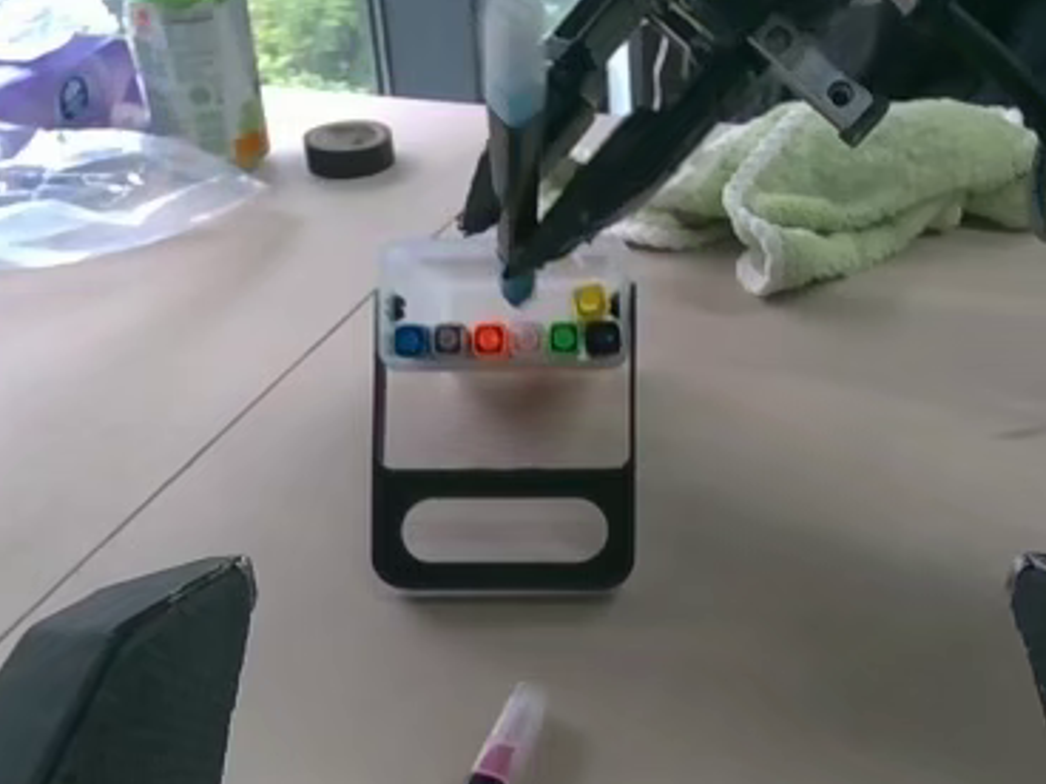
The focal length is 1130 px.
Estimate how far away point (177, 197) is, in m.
0.494
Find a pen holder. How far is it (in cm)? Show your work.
Pixel: (447, 319)
Endpoints: (503, 299), (503, 592)
Size in pixels = 592 − 299 = 293 px
Real size ≈ 8.0 cm
Distance from the camera = focal length × real size / size in pixels = 1130 × 8.0 / 293 = 30.9 cm
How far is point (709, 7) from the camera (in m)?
0.262
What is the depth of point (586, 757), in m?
0.270
